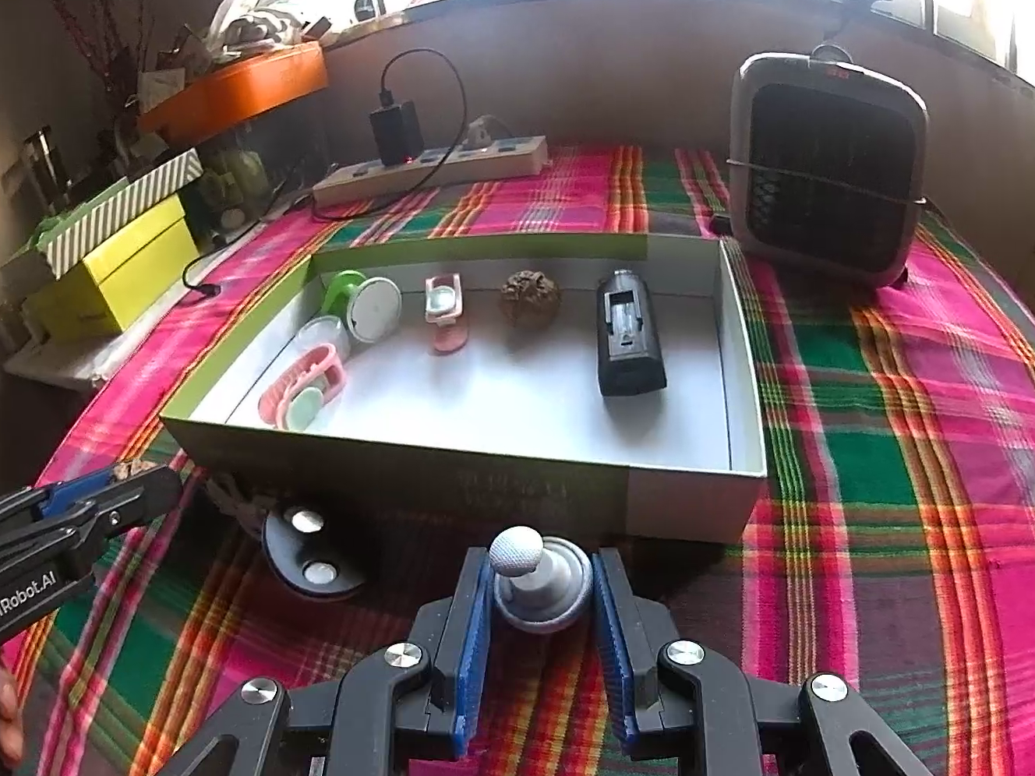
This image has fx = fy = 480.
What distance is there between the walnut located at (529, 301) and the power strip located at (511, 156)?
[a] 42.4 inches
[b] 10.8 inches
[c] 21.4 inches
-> [b]
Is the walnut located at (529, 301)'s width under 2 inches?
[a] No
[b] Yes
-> [b]
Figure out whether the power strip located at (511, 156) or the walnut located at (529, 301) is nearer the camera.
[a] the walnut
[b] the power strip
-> [a]
